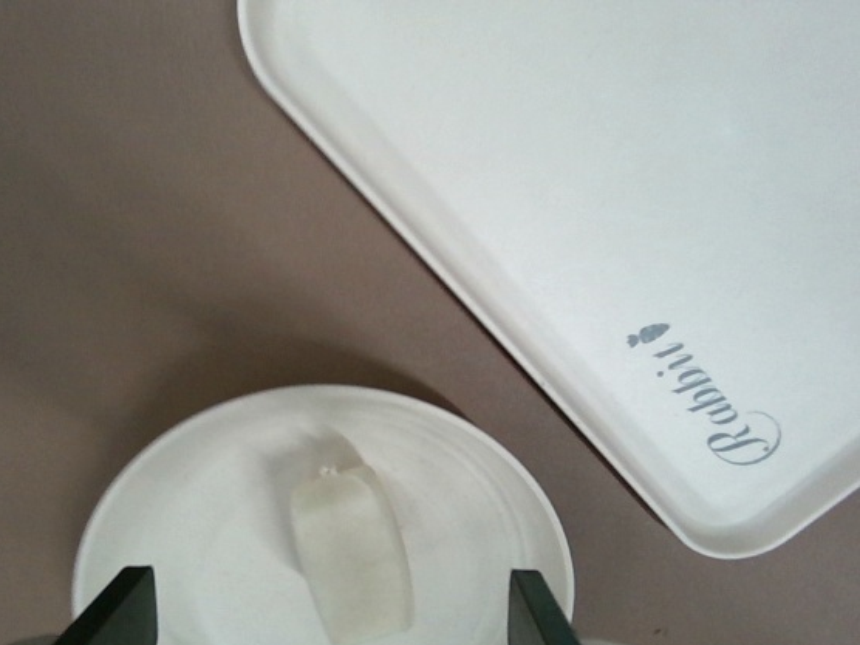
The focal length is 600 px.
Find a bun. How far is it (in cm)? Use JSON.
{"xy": [354, 559], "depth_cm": 22.3}
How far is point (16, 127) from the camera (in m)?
0.204
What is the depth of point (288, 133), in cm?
20.8
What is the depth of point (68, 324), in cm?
22.5
